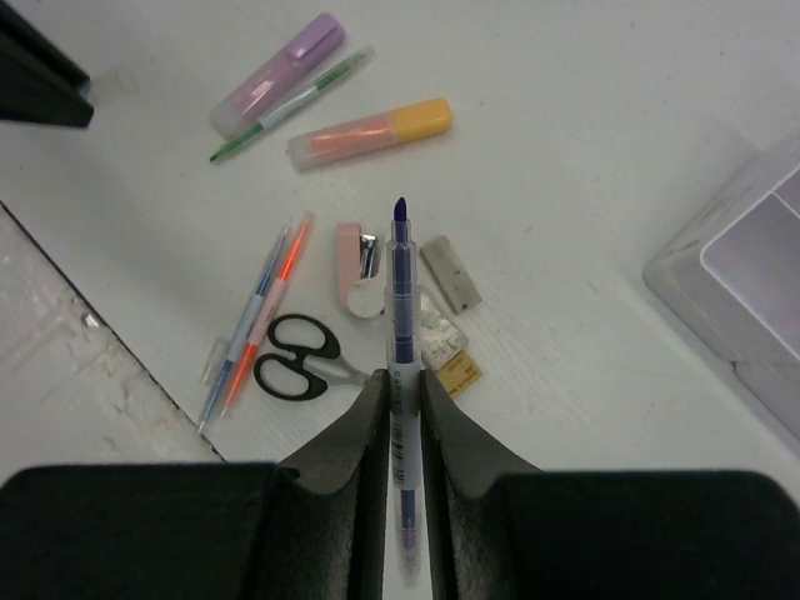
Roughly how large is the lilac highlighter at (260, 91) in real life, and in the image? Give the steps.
True span ≈ 11.7 cm
Opposite edges: (216, 131), (338, 23)
Span in the image = √((338 − 216)² + (131 − 23)²) = 163 px
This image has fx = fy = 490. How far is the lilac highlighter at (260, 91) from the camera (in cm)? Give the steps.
Depth = focal length × true span / span in the image = 490 × 11.7 / 163 = 35.2 cm
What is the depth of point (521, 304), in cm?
35.3
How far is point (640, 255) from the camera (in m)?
0.360
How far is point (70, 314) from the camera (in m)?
0.333
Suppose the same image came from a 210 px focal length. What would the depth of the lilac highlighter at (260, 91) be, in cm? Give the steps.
Depth = focal length × true span / span in the image = 210 × 11.7 / 163 = 15.1 cm
